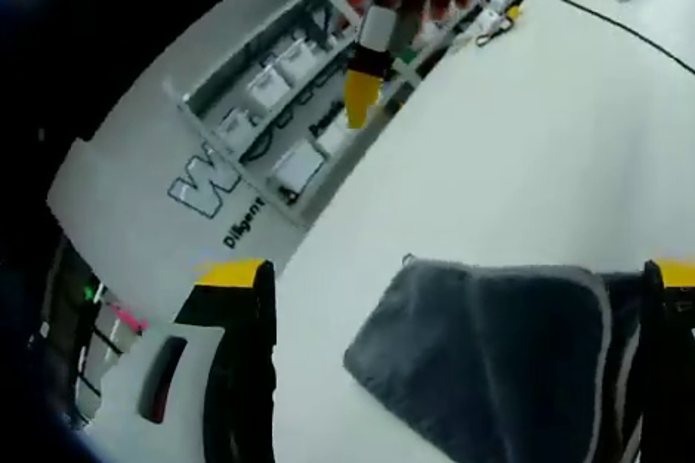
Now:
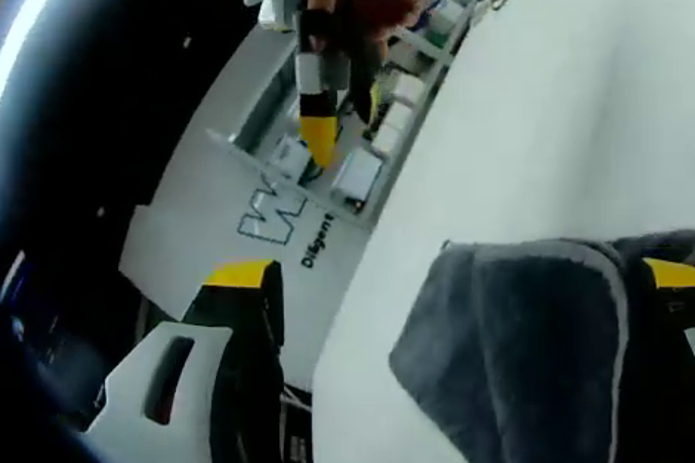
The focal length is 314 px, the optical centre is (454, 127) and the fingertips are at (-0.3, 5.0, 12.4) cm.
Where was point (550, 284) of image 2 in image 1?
[552, 301]
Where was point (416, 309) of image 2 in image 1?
[378, 313]
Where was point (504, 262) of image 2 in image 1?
[511, 279]
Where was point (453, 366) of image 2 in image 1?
[421, 368]
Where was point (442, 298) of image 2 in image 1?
[410, 306]
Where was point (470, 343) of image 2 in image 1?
[443, 349]
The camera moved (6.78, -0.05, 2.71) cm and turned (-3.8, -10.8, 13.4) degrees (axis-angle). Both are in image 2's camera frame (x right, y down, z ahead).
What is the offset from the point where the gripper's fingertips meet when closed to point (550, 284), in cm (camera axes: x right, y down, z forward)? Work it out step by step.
In image 1: (552, 301)
Lens distortion: too large to triangulate
Depth by eye ≈ 13.0 cm
Right of the camera ≈ 4.5 cm
Down from the camera ≈ 7.4 cm
Offset = (right, down, depth) − fingertips = (4.5, 7.4, 13.0) − (-0.3, 5.0, 12.4) = (4.8, 2.4, 0.6) cm
Between the fingers? no
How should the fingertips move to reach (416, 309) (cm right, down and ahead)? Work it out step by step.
In image 1: (378, 313)
Lens distortion: noticeable, but triangulation still works here
Corrected for the turn = (378, 313) rotated by (3.8, 10.8, -13.4) degrees = (480, 289)
Disparity in x = 480 − 416 = 64 px
Pixels from centre = 480 − 454 = 26 px
Depth = (focal length × move right − pixels from centre × move ahead) ÷ disparity = (314 × 6.78 − 26 × 2.71) ÷ 64 = (2128.92 − 70.46) ÷ 64 = 2058.46 ÷ 64 = 32.2 cm
Right of the camera ≈ -4.5 cm
Down from the camera ≈ 21.3 cm
Offset = (right, down, depth) − fingertips = (-4.5, 21.3, 32.2) − (-0.3, 5.0, 12.4) = (-4.2, 16.3, 19.8) cm
Between the fingers? no
